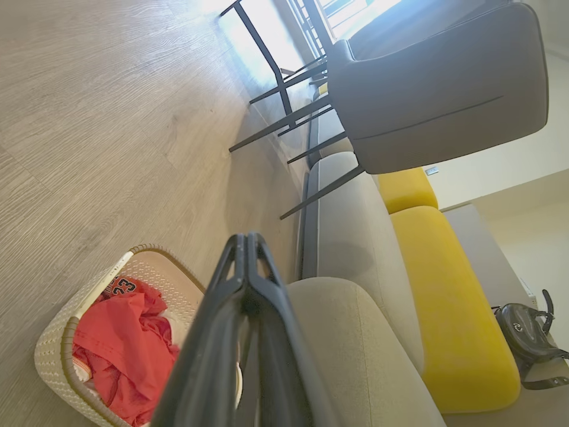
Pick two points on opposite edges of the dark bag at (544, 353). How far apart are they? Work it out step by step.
True size ≈ 42.0 cm
Edges: (525, 305), (558, 386)
Size in pixels = √((558 - 525)² + (386 - 305)²) = 87 px
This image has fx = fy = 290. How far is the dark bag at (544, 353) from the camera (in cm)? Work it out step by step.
Distance = focal length · true size / size in pixels = 290 · 42.0 / 87 = 140.0 cm
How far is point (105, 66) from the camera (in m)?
0.736
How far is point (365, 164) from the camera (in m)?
1.117
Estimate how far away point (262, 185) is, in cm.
126.7
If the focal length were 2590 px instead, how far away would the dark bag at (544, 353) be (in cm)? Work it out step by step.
Distance = focal length · true size / size in pixels = 2590 · 42.0 / 87 = 1250.3 cm
